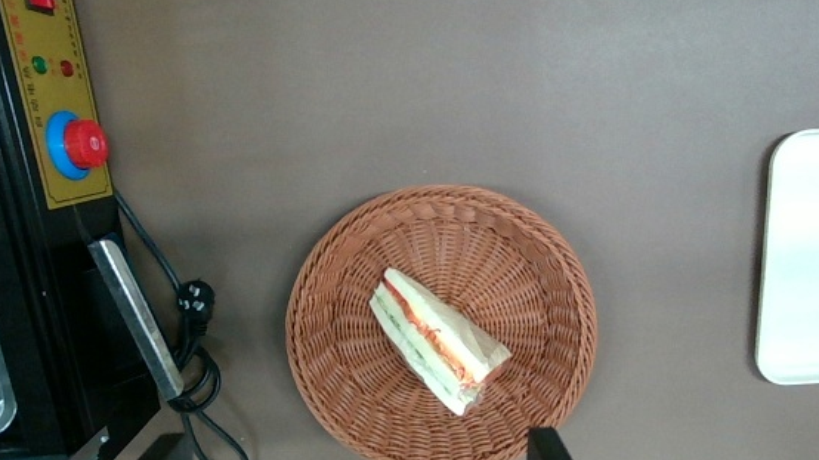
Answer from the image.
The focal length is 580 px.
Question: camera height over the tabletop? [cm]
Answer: It's 56.0 cm up.

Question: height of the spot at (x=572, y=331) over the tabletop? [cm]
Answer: It's 4.4 cm up.

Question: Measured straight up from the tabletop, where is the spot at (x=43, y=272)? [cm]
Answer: Its height is 12.4 cm.

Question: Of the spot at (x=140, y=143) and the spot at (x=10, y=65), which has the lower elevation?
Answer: The spot at (x=140, y=143) is lower.

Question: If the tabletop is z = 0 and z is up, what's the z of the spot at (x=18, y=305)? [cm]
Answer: It's 13.2 cm up.

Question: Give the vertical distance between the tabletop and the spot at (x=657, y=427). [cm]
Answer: It's 0.0 cm up.

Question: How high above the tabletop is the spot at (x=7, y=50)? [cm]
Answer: It's 11.0 cm up.

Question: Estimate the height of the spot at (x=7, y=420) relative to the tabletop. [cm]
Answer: Its height is 11.5 cm.

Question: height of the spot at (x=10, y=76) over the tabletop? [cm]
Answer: Its height is 11.3 cm.

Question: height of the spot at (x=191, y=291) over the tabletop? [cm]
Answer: Its height is 1.8 cm.

